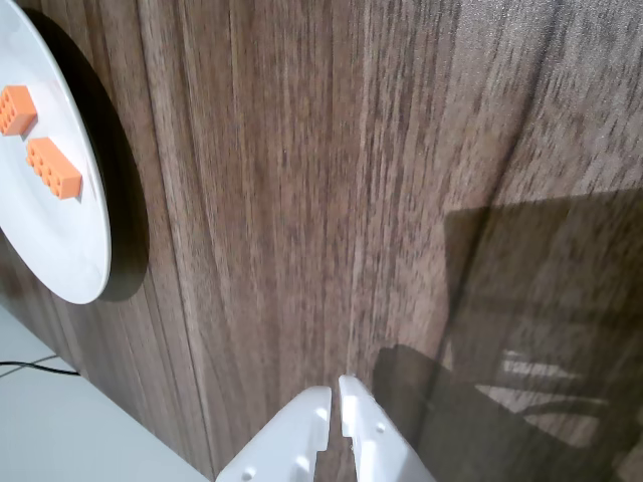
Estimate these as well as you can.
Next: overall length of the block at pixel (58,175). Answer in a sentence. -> It comes to about 4cm.
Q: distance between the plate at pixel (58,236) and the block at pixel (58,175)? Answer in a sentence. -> The distance is about 7cm.
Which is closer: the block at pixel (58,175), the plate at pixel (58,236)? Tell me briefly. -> The block, by the look of it.
